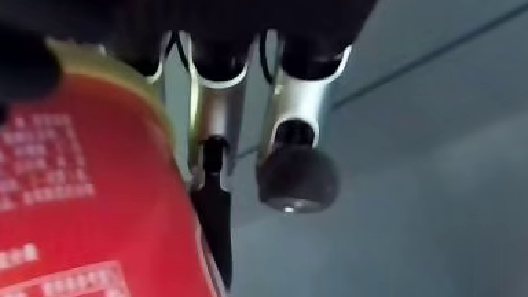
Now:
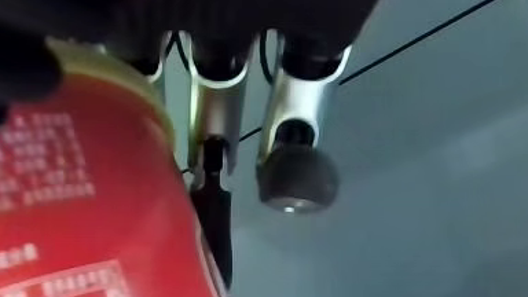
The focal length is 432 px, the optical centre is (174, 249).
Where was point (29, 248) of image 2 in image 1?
moved
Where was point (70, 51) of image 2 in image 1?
on the gripper
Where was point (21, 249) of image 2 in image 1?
moved
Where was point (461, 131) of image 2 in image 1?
[449, 148]
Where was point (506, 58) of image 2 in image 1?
[488, 86]
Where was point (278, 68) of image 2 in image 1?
on the gripper
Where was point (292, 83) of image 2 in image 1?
on the gripper
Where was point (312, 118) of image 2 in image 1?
on the gripper
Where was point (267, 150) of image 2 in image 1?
on the gripper
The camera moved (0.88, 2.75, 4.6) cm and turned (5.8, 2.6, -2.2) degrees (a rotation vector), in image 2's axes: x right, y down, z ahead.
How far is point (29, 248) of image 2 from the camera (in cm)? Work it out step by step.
In image 1: it moved, so can't triangulate
Depth by eye: about 6.8 cm
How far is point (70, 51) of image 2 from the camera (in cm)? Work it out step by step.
In image 1: it moves with the camera, so can't triangulate
Depth by eye: about 8.1 cm
